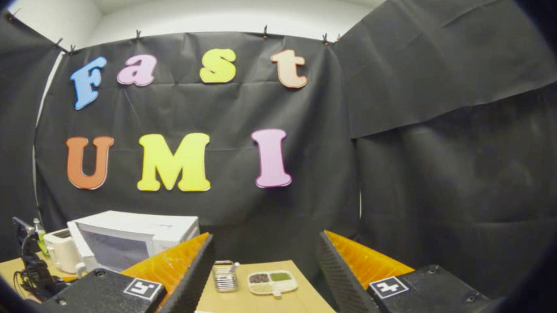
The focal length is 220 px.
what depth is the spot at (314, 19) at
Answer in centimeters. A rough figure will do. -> approx. 143 cm
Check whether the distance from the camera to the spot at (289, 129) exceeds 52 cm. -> yes
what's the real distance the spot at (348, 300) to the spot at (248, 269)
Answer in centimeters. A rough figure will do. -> approx. 80 cm
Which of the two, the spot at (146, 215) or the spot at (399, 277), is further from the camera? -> the spot at (146, 215)
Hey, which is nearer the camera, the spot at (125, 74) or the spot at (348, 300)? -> the spot at (348, 300)
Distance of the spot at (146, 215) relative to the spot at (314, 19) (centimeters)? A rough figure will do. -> approx. 193 cm
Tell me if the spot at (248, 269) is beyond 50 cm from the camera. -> yes
